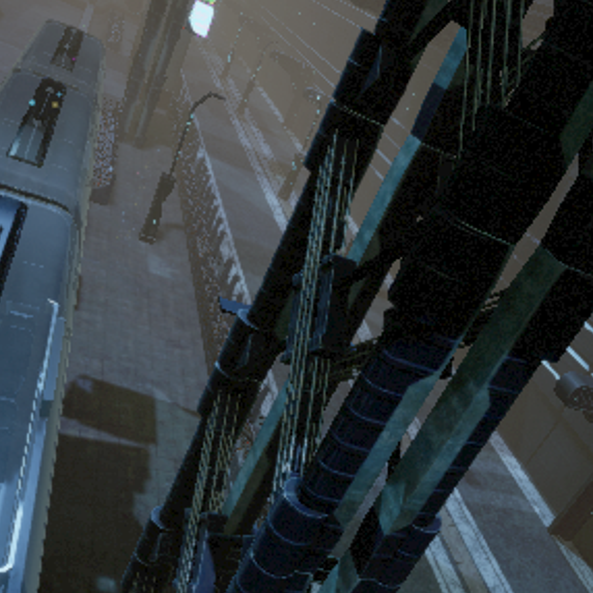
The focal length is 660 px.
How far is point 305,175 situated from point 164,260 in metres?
21.3

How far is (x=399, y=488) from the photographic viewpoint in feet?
16.6

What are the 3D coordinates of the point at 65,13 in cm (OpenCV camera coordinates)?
(-1990, -2442, 6162)

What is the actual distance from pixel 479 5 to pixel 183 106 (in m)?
38.9

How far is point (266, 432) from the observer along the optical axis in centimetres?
788

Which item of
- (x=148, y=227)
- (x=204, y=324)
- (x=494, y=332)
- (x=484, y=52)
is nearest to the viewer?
(x=484, y=52)

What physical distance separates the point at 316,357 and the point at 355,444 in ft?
3.48

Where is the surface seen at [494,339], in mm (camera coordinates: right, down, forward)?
(1386, 306, 4512)

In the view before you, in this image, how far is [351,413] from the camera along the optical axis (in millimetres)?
4475

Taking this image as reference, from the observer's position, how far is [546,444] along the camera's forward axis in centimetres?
2053

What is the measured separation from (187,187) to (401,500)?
25154 millimetres

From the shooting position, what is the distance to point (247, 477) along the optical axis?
8.03m

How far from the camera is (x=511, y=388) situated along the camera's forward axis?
15.0 ft

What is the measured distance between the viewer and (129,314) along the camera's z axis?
64.1ft

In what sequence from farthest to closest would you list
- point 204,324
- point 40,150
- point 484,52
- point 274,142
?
point 274,142
point 204,324
point 40,150
point 484,52

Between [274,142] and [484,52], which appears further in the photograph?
[274,142]

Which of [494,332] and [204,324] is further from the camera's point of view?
[204,324]

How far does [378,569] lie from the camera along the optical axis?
17.3 feet

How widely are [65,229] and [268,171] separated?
2874 centimetres

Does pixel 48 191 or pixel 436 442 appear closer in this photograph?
pixel 436 442

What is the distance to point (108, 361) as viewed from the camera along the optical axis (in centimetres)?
1710

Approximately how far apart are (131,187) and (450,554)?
64.7 ft

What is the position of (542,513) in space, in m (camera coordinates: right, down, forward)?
(7.43, 6.56, 19.06)
